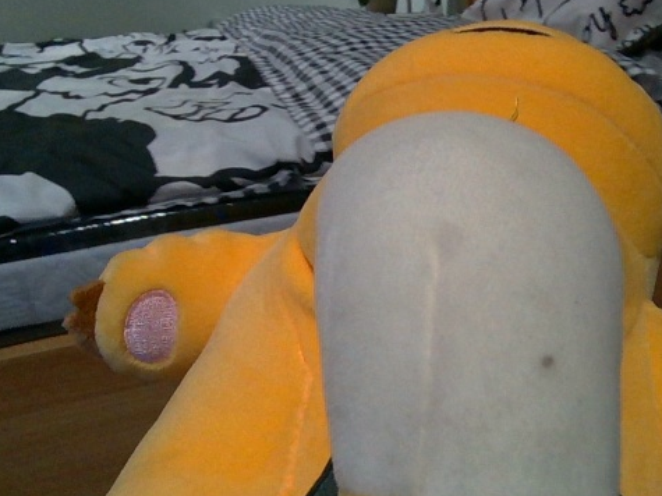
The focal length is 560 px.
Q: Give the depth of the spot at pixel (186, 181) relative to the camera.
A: ~17.5 inches
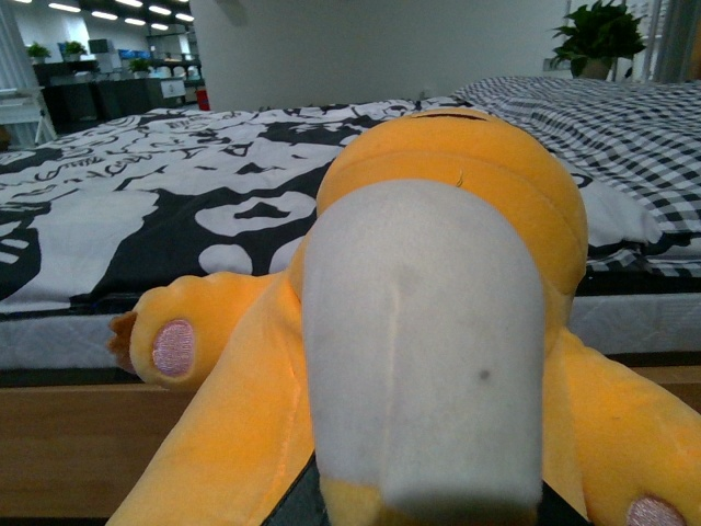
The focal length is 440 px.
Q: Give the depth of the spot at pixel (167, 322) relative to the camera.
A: ~5.8 inches
